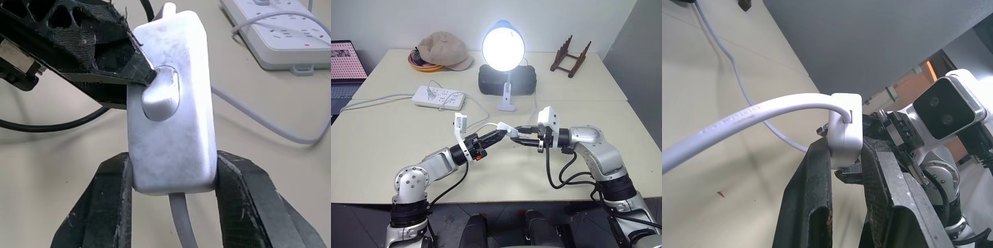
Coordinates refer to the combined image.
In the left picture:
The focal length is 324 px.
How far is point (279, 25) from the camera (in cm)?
35.6
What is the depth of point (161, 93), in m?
0.093
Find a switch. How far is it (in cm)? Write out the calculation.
Location: (171, 125)
Edges: (127, 102), (210, 95)
Apparent size = sqrt((210 - 127)**2 + (102 - 95)**2) = 83 px
Real size ~ 2.5 cm
Depth = focal length * real size / apparent size = 324 * 2.5 / 83 = 9.8 cm
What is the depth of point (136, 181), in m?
0.095
